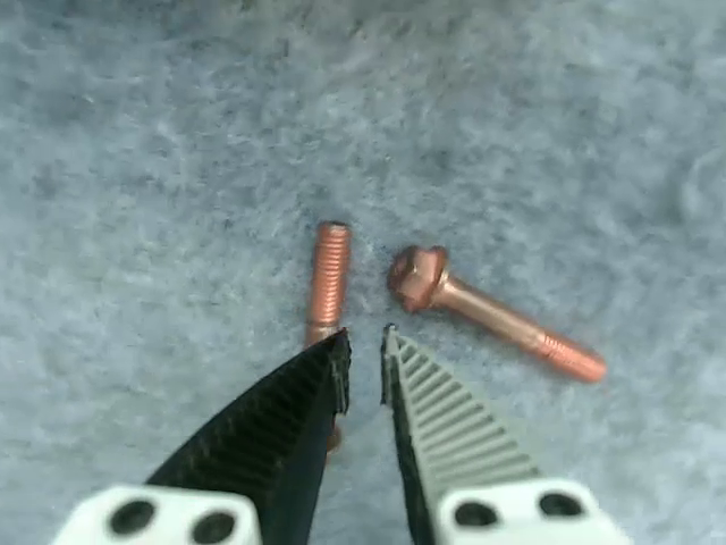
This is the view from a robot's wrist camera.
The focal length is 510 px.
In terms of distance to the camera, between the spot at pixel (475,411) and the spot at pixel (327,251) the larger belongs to the spot at pixel (327,251).
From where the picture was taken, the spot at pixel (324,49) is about 137 mm away.
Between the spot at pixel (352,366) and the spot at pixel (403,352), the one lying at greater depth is the spot at pixel (352,366).
